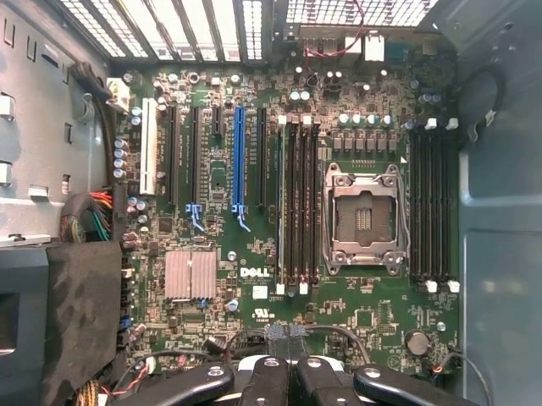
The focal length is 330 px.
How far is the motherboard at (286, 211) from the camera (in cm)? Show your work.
Real span ≈ 30.2 cm
Opposite edges: (127, 213), (454, 209)
Apparent span = √((454 − 127)² + (213 − 209)²) = 327 px
Depth = focal length × real span / apparent span = 330 × 30.2 / 327 = 30.5 cm
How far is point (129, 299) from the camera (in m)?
0.300
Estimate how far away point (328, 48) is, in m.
0.301
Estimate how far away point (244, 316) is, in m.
0.305
